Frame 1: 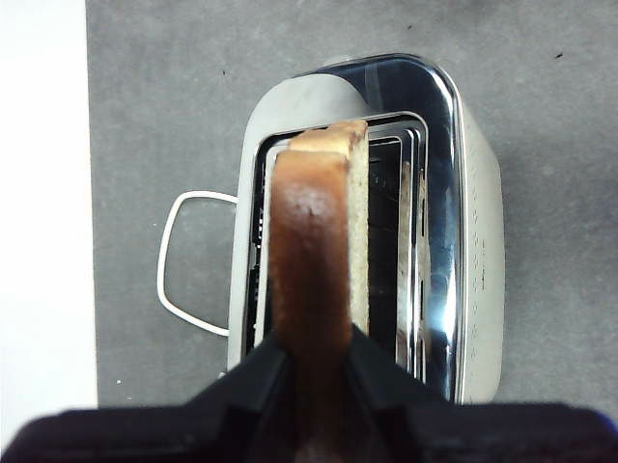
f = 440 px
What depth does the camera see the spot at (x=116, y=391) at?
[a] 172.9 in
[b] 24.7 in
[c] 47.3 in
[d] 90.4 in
[b] 24.7 in
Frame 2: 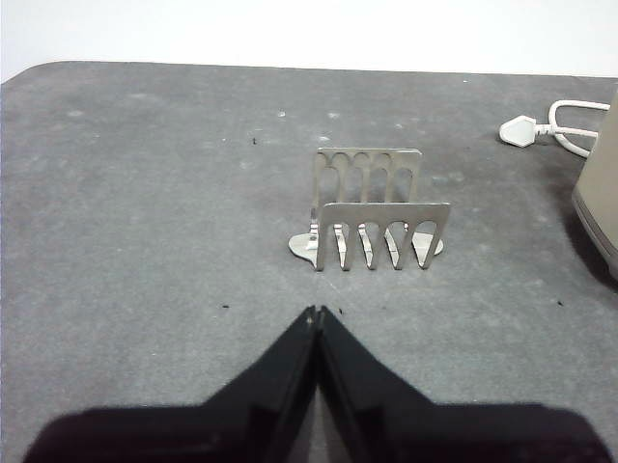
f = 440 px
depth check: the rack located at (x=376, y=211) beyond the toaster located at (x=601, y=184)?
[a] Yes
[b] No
[b] No
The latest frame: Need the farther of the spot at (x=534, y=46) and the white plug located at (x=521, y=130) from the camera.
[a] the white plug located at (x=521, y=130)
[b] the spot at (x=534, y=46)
[b] the spot at (x=534, y=46)
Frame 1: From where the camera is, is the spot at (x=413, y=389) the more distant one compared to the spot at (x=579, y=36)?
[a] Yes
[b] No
[b] No
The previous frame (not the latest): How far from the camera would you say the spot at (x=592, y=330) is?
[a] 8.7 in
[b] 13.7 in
[b] 13.7 in
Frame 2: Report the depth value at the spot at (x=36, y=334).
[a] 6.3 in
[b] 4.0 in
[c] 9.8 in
[c] 9.8 in
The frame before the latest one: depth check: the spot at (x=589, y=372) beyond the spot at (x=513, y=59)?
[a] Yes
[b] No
[b] No
